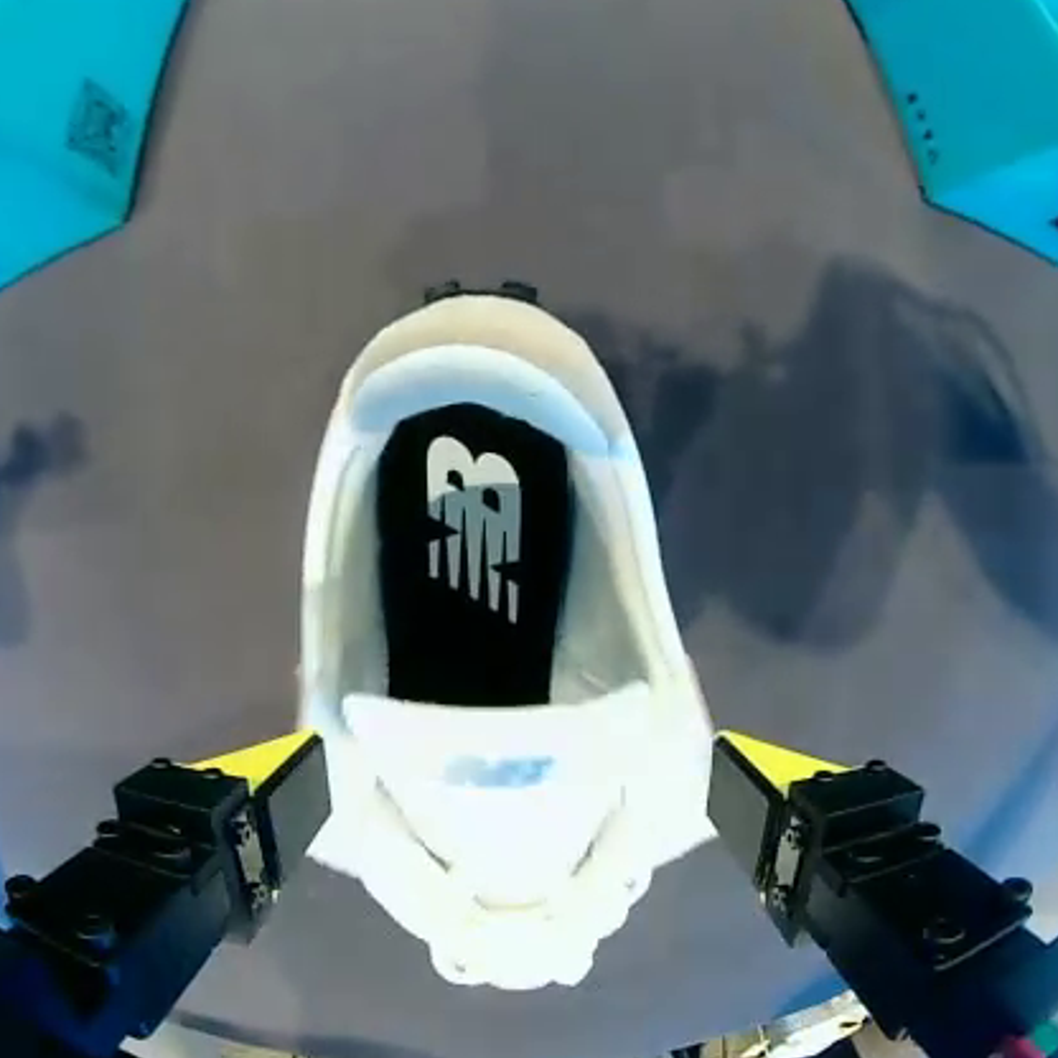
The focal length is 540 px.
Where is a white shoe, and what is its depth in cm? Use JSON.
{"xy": [512, 530], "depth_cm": 16.3}
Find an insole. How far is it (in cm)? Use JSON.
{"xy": [471, 481], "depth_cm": 16.0}
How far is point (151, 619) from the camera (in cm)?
20.7
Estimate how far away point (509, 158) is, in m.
0.18
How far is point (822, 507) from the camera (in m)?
0.21
